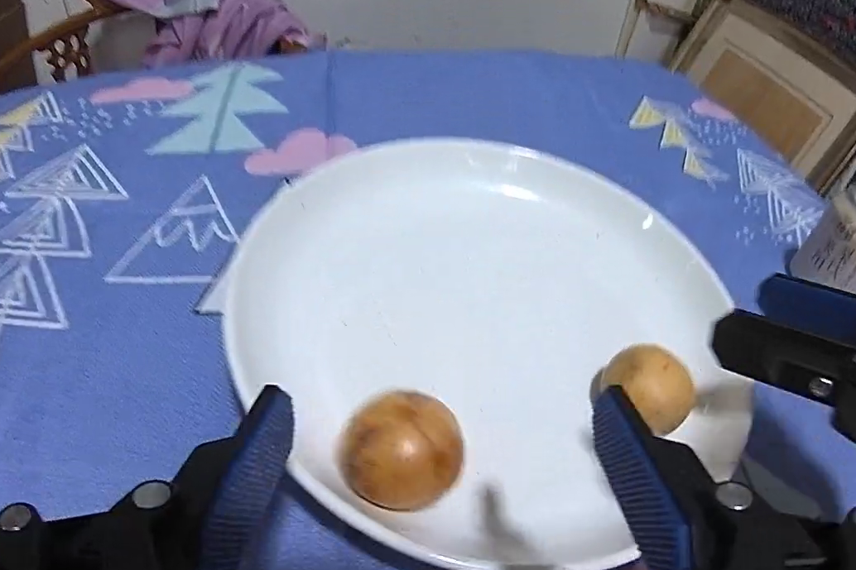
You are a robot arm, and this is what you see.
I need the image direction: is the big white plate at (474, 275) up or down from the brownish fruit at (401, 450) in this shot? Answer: up
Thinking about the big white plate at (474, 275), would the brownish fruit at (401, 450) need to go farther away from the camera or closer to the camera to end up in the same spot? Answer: farther
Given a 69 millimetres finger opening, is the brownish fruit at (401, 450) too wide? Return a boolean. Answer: false
